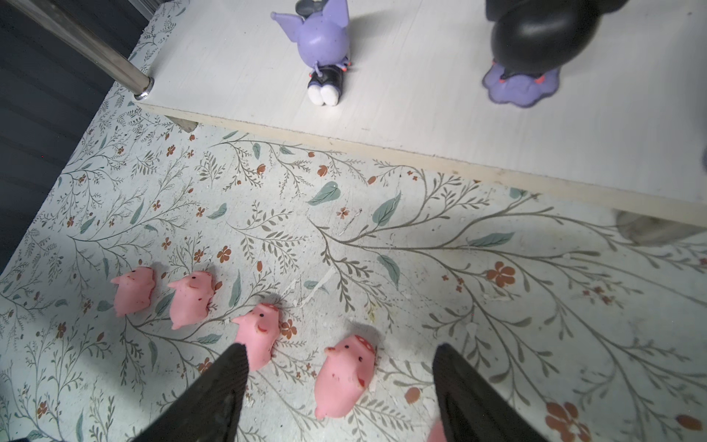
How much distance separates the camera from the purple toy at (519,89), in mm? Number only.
123
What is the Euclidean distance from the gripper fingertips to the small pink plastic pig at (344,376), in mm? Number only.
75
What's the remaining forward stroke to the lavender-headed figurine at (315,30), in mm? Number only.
125
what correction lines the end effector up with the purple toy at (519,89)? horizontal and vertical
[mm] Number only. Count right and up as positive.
(91, 84)
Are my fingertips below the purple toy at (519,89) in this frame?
yes
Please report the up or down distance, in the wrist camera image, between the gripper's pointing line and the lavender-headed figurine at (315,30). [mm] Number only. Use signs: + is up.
114
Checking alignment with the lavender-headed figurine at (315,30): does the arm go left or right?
left
